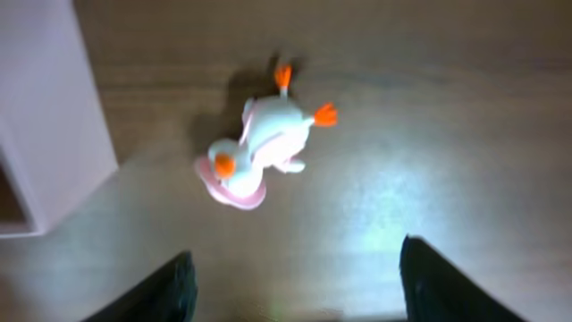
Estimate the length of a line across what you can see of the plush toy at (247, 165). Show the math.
Real span ≈ 10.3 cm
Endpoints: (217, 199), (299, 108)
Apparent span = √((299 - 217)² + (199 - 108)²) = 122 px
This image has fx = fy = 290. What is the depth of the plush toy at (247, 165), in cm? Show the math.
Depth = focal length · real span / apparent span = 290 · 10.3 / 122 = 24.5 cm
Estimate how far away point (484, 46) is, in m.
0.255
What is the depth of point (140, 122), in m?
0.266
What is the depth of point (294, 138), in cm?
23.2
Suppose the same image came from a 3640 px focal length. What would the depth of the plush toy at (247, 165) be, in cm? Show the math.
Depth = focal length · real span / apparent span = 3640 · 10.3 / 122 = 307.3 cm
